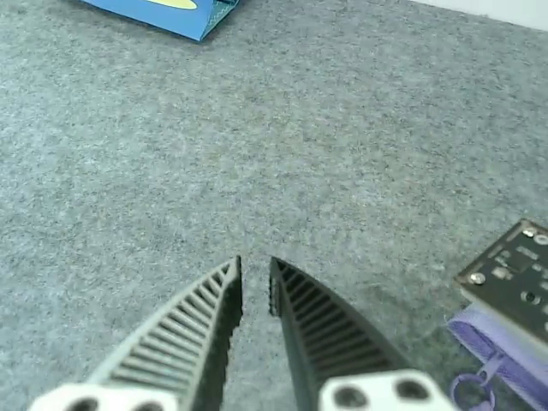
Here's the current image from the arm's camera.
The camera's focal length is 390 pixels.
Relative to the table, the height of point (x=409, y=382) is 15.2 cm.
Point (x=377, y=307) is 0.0 cm above the table.
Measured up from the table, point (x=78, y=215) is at 0.0 cm.
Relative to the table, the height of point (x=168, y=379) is 14.7 cm.
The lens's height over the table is 23.4 cm.
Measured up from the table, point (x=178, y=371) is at 14.5 cm.
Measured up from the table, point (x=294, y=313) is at 12.9 cm.
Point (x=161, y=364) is 14.4 cm above the table.
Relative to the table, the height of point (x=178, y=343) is 14.0 cm.
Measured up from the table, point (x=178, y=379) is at 14.7 cm.
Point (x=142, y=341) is 14.0 cm above the table.
